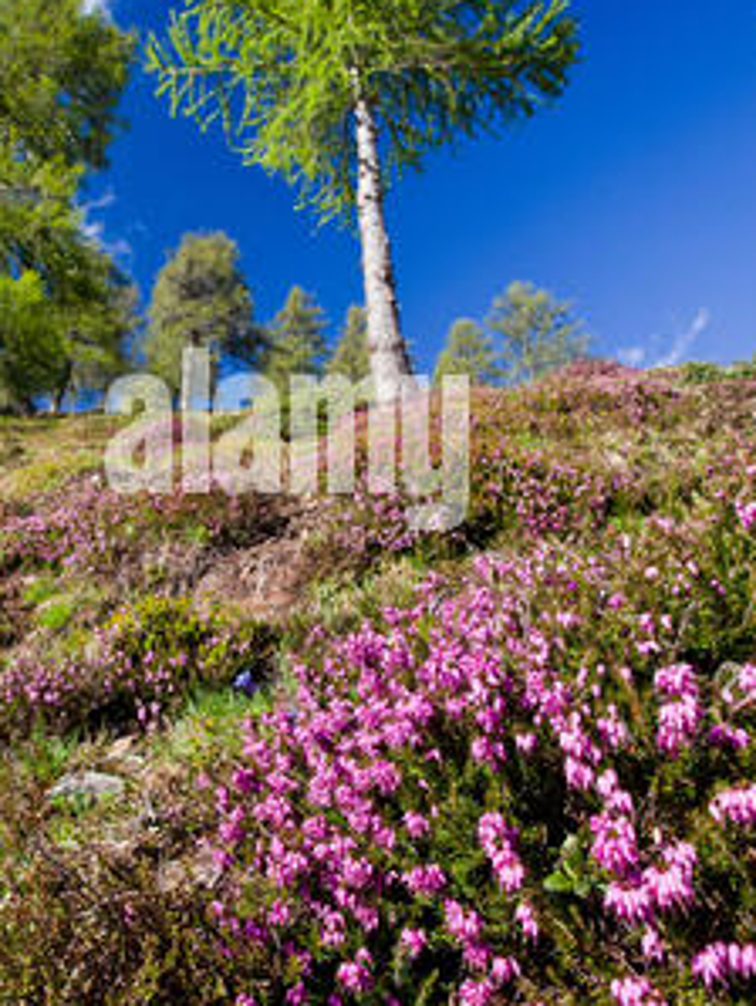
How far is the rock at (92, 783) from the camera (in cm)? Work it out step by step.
Endpoints: (51, 786), (125, 786)
Physical size ≈ 35.0 cm
Size in the image = 125 − 51 = 74 px
Focal length ≈ 630 px
Depth = focal length × physical size ÷ size in the image = 630 × 35.0 ÷ 74 = 298.0 cm
